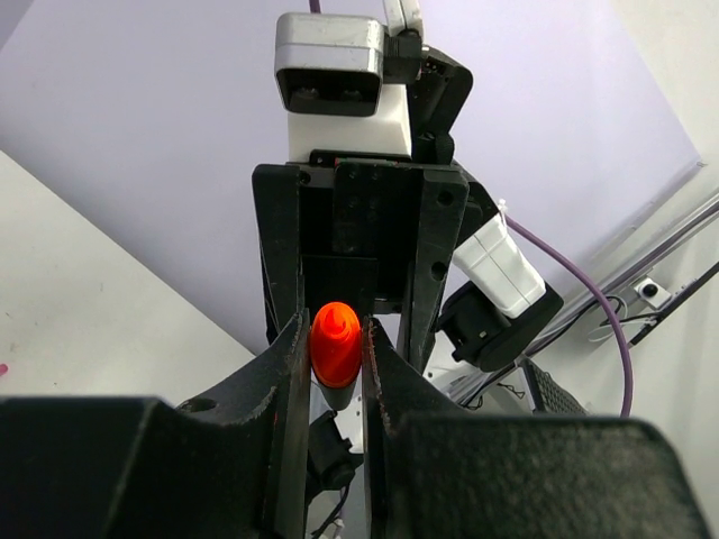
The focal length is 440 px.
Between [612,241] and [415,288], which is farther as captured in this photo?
[612,241]

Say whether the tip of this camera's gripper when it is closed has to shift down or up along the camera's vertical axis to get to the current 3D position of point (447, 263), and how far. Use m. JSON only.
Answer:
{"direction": "up", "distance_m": 0.022}

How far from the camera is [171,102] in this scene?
0.724m

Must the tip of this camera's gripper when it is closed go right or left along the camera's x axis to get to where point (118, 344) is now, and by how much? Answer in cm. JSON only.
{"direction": "left", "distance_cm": 32.6}

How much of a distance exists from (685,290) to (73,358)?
874 mm

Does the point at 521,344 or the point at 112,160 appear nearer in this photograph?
the point at 521,344

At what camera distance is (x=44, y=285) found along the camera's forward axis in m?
0.579

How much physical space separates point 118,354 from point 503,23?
77.7 cm

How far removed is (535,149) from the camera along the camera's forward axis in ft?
2.597

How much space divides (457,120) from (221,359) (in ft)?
1.915

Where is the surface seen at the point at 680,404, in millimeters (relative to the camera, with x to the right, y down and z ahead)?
(800, 329, 1079)

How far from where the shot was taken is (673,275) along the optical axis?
35.36 inches

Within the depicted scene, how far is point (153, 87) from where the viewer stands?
715 millimetres

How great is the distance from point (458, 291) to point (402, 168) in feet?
1.227

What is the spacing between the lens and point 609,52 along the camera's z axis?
743 mm

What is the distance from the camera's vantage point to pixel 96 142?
0.740m

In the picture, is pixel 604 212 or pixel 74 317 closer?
pixel 74 317

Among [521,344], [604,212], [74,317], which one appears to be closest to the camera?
[521,344]

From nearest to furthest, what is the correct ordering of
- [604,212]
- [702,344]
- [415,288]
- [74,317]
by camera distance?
[415,288] < [74,317] < [604,212] < [702,344]

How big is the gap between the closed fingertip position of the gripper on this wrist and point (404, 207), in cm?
8.5

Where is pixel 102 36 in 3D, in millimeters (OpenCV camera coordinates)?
(-403, -373, 687)

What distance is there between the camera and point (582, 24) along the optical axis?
72.4 cm

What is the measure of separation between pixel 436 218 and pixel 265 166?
8.0 cm

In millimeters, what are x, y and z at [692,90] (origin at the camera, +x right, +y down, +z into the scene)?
(600, -326, 780)

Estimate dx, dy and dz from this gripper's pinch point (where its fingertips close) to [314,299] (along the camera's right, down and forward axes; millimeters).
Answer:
(-18, -3, 89)

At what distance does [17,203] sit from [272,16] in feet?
1.575

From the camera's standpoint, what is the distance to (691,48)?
0.756 m
